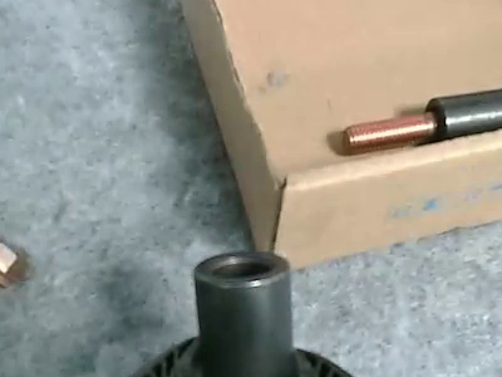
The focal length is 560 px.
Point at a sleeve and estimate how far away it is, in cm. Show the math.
Location: (245, 327)
Edge pixels: (198, 353), (292, 346)
Size in pixels = √((292 - 198)² + (353 - 346)²) = 94 px
Physical size ≈ 1.9 cm
Depth = focal length × physical size / size in pixels = 560 × 1.9 / 94 = 11.3 cm
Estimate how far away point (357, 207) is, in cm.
14.6
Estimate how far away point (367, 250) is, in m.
0.178
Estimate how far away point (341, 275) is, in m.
0.174
